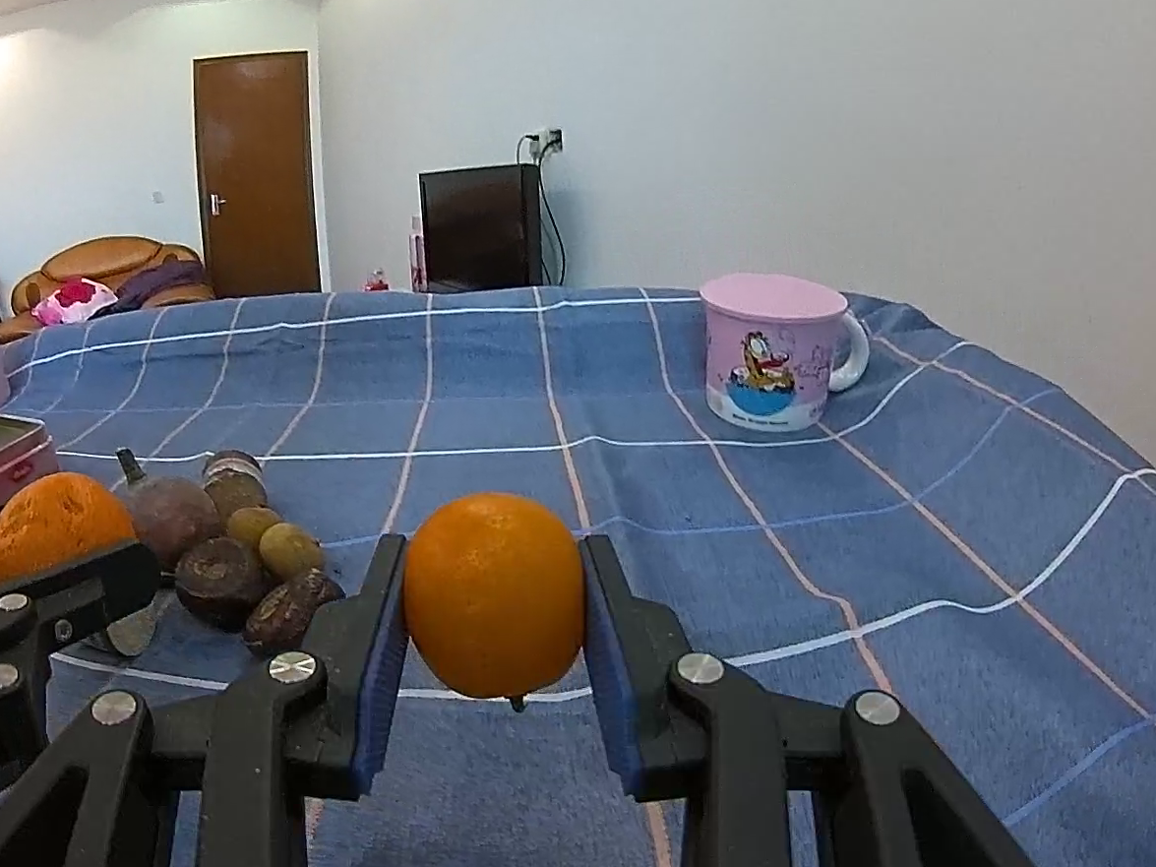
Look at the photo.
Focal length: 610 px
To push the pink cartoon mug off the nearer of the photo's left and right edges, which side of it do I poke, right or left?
left
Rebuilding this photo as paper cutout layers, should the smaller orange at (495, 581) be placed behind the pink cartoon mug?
no
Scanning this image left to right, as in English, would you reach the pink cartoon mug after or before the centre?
after
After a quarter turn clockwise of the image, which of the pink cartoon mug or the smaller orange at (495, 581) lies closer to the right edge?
the pink cartoon mug
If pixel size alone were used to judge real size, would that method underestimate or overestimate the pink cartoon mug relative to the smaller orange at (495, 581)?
underestimate
